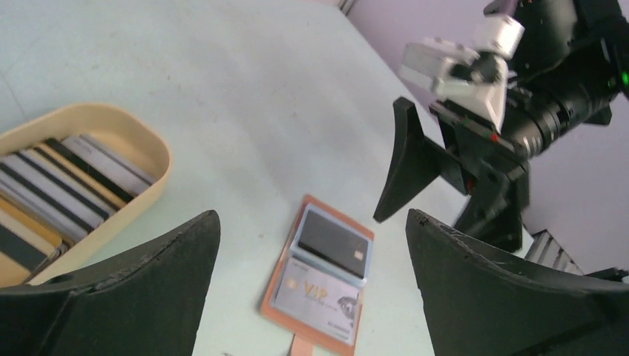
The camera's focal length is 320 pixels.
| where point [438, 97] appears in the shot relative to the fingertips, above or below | Above |
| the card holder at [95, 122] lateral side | Left |
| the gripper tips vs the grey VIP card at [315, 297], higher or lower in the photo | Higher |
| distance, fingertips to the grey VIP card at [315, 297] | 19.8 cm |
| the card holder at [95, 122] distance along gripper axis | 14.5 cm |
